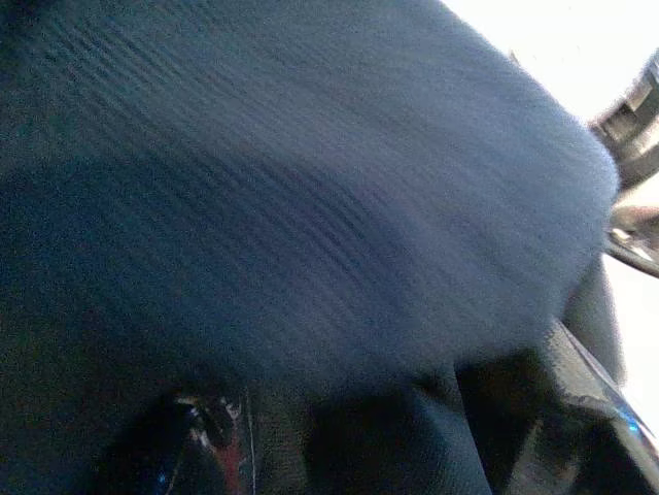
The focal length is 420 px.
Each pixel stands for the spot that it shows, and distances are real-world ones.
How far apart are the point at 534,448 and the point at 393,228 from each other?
0.126 feet

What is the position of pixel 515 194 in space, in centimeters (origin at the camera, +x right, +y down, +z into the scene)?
(2.6, -0.7, 6.0)

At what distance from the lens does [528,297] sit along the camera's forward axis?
2.38 inches

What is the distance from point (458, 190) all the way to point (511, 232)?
0.033 ft

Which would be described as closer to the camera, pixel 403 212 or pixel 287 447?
pixel 403 212

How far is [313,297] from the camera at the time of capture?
56 millimetres

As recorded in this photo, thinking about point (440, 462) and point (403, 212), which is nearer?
point (403, 212)

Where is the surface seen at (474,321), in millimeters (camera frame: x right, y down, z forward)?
(20, 11, 60)

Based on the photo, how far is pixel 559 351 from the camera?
61 millimetres

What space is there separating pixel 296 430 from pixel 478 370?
48mm

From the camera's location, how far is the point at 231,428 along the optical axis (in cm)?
7.0

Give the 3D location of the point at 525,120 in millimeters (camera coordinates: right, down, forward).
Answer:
(29, -19, 62)

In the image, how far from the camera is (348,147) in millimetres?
56

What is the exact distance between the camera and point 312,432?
0.313ft

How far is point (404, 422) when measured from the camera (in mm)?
88

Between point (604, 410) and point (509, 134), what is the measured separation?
40mm

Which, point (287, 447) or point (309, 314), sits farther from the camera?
point (287, 447)

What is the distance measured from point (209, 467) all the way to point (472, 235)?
0.054 meters

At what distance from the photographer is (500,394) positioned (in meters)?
0.063

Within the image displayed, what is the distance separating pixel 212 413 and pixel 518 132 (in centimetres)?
6.4

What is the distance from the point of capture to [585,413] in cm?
5.6
